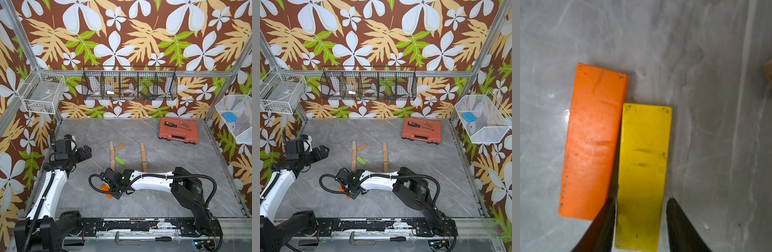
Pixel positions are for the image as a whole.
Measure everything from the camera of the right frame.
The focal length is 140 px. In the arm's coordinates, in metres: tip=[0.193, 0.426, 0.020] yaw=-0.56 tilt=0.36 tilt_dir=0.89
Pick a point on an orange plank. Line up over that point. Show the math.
Orange plank: pixel (592, 141)
Going straight down, the gripper lands at: (640, 206)
Offset right in the image ≈ -0.029 m
Offset up in the image ≈ 0.042 m
Image right, in the arm's axes = (cos(yaw), sin(yaw)) = (cos(-0.56), sin(-0.56)) = (0.847, -0.531)
Image up, in the arm's axes = (-sin(yaw), cos(yaw)) = (0.531, 0.847)
Move = offset right × image right + offset up × image up = -0.029 × (0.847, -0.531) + 0.042 × (0.531, 0.847) = (-0.002, 0.051) m
Goal = tip + move = (0.193, 0.426) + (-0.002, 0.051) = (0.191, 0.477) m
Distance to move = √((-0.002)² + 0.051²) = 0.051 m
Lined up already (within 0.02 m)? 0.051 ≥ 0.02, so no
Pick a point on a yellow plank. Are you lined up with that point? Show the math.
Yellow plank: pixel (643, 141)
Going straight down, the gripper lands at: (640, 206)
Offset right in the image ≈ 0.002 m
Offset up in the image ≈ 0.042 m
Image right, in the arm's axes = (cos(yaw), sin(yaw)) = (cos(-0.56), sin(-0.56)) = (0.847, -0.531)
Image up, in the arm's axes = (-sin(yaw), cos(yaw)) = (0.531, 0.847)
Move = offset right × image right + offset up × image up = 0.002 × (0.847, -0.531) + 0.042 × (0.531, 0.847) = (0.024, 0.035) m
Goal = tip + move = (0.193, 0.426) + (0.024, 0.035) = (0.217, 0.461) m
Distance to move = √(0.024² + 0.035²) = 0.042 m
Lined up (within 0.02 m)? 0.042 ≥ 0.02, so no
